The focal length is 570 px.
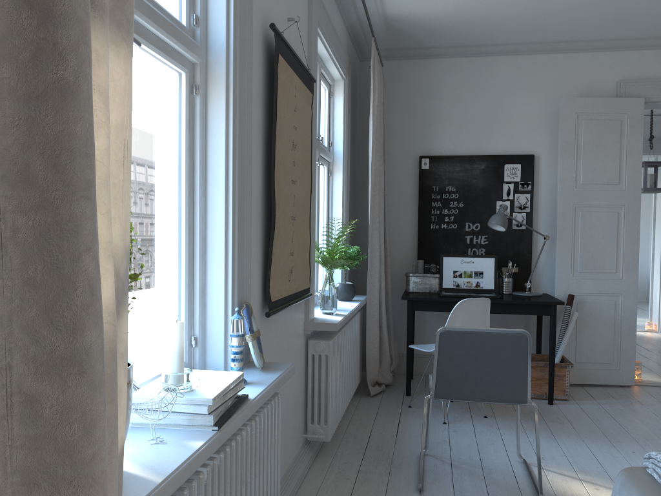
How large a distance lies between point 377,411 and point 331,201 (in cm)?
153

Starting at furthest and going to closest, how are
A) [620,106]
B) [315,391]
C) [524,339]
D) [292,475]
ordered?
[620,106] → [315,391] → [292,475] → [524,339]

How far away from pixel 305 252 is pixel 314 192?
43 centimetres

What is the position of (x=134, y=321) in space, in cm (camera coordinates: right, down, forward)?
(-53, 17, 154)

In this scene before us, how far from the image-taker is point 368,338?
4.29 meters

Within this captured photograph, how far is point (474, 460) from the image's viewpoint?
3.10m

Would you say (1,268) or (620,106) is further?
(620,106)

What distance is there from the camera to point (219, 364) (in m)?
1.88

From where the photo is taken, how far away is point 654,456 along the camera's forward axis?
1.67m

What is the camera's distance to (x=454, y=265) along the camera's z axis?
4596 mm

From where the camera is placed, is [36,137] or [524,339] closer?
[36,137]

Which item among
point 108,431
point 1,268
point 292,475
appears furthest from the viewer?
point 292,475

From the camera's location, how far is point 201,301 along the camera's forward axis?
6.10 feet

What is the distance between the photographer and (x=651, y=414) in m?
3.96

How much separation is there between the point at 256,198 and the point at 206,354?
24.8 inches

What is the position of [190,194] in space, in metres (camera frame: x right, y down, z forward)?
(-0.45, -0.20, 1.82)

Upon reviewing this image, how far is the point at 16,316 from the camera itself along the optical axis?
0.59 meters

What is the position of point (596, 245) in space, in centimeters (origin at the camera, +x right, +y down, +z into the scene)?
(216, -10, 464)

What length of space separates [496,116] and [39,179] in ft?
15.5

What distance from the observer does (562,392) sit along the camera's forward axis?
4277mm

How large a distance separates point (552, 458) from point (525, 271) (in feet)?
6.51

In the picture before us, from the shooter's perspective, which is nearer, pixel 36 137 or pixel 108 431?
pixel 36 137

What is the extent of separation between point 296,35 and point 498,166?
262cm
